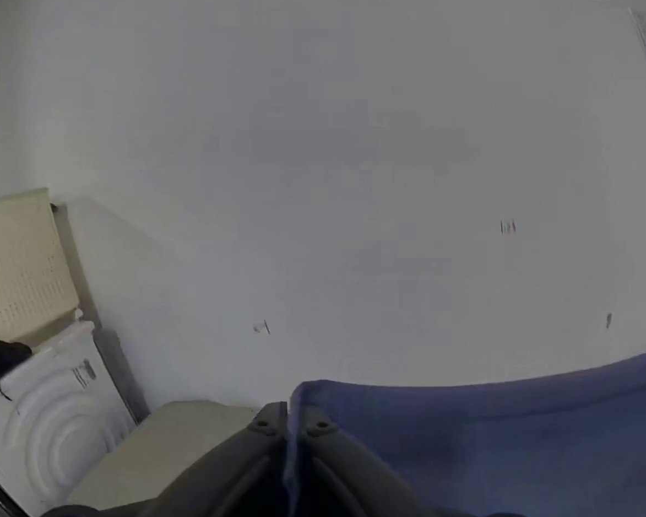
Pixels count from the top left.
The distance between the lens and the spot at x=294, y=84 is 646 mm.
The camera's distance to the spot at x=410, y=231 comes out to 681 mm.
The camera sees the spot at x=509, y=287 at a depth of 661 mm.
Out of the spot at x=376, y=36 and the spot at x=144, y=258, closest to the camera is the spot at x=376, y=36.
